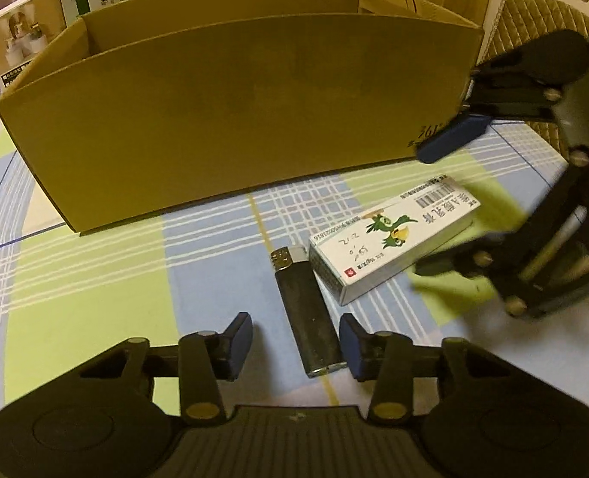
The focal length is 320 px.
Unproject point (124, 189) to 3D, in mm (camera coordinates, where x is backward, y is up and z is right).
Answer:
(-200, 34, -119)

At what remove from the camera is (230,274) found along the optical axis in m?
0.201

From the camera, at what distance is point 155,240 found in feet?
0.707

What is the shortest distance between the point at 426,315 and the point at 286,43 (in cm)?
18.0

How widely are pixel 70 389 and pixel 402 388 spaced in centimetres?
8.1

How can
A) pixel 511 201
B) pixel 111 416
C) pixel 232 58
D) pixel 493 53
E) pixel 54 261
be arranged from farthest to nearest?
pixel 493 53 > pixel 511 201 > pixel 54 261 > pixel 232 58 > pixel 111 416

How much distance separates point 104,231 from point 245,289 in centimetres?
12.7

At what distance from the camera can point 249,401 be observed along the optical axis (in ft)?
0.498

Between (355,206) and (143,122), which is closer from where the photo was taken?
(143,122)

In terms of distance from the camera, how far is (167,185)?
211 millimetres

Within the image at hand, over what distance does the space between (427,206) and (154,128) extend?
180 mm

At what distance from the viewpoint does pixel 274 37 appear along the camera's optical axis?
0.149 m

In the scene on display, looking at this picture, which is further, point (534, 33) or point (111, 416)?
point (534, 33)

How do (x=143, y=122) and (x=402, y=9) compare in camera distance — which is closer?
(x=143, y=122)

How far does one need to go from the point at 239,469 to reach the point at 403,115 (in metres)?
0.244

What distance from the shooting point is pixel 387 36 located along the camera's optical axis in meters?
0.164

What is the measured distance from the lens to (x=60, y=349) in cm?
16.1

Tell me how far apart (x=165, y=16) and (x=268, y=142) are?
0.750ft

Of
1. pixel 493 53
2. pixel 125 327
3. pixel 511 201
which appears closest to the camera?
pixel 125 327

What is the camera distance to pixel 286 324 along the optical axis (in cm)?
18.0

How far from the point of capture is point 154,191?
0.211m

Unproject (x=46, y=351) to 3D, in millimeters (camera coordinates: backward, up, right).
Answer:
(-158, -75, -168)

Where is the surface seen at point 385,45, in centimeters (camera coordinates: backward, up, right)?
(-17.0, 12.2, 5.7)
